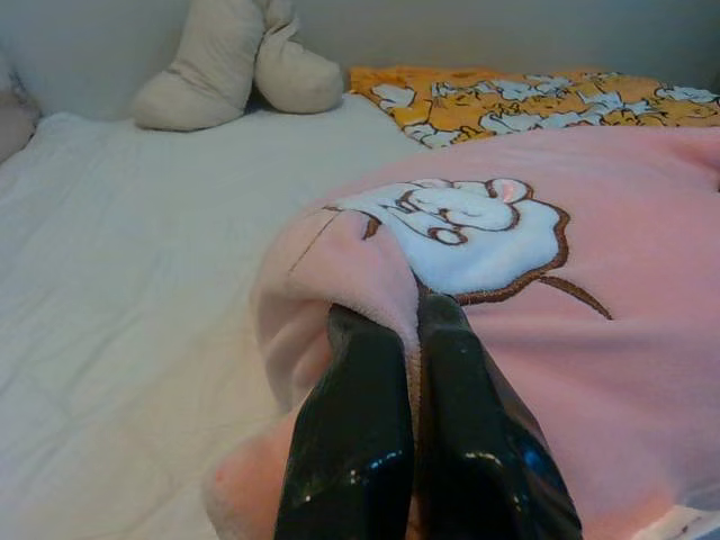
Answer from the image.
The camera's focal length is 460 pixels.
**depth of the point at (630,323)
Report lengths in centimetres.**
About 11.4 cm.

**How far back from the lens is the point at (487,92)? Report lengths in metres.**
About 1.119 m.

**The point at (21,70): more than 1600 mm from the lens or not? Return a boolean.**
False

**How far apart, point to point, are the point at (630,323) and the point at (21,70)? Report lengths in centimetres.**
About 130.5 cm.

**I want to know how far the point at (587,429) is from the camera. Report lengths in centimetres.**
About 9.8 cm.

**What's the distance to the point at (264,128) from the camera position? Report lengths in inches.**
About 37.8 in.

